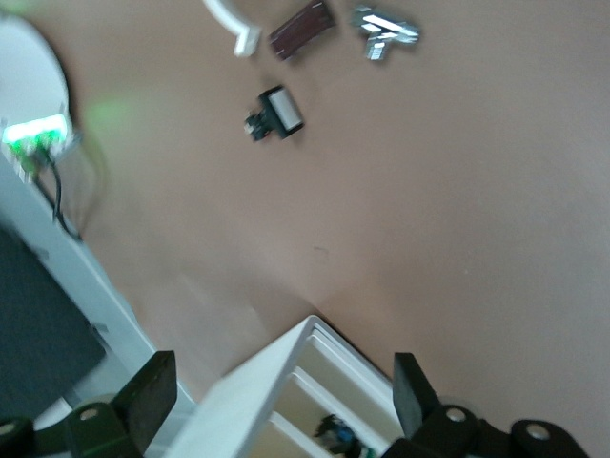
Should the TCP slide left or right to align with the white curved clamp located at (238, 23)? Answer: Left, I think.
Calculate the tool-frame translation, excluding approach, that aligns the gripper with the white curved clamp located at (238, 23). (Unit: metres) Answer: Go 0.059 m to the left and 0.252 m up.
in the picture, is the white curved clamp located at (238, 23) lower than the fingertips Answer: No.
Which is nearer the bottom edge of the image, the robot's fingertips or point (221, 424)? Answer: Point (221, 424) is closer to the bottom edge than the robot's fingertips.
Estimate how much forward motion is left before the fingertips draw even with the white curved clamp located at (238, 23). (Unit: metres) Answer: 0.223 m from the fingertips.
